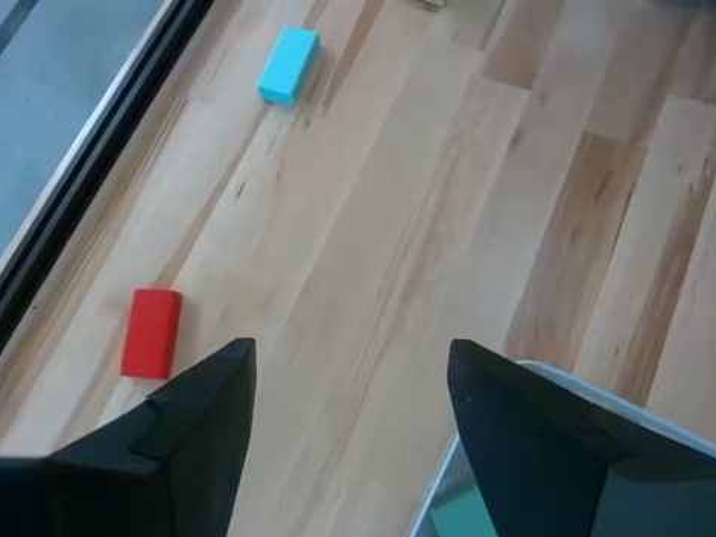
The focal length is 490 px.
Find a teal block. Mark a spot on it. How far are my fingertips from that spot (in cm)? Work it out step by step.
Where the fingertips would meet: pixel (362, 364), depth ≈ 11.0 cm
Teal block: pixel (294, 52), depth ≈ 38.3 cm
Forward = object depth - fingertip depth = 38.3 - 11.0 = 27.3 cm
Right of the fingertips ≈ -2.7 cm
Down from the fingertips ≈ -19.5 cm
Straight-line distance = √(forward² + right² + down²) = √(27.3² + (-2.7)² + (-19.5)²) = 33.7 cm
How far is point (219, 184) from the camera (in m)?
0.37
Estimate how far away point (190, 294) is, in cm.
35.3
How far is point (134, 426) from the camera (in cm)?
6.6
